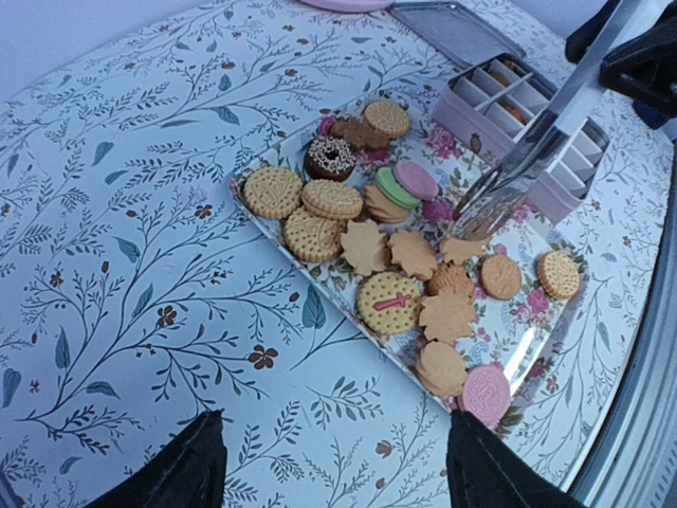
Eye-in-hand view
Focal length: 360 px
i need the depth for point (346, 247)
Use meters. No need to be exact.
0.26m
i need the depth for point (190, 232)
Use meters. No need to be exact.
0.27m
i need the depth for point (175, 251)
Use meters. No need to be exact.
0.26m
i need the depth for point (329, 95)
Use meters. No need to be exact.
0.36m
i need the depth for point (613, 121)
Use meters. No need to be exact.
0.48m
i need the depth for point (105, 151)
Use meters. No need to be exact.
0.29m
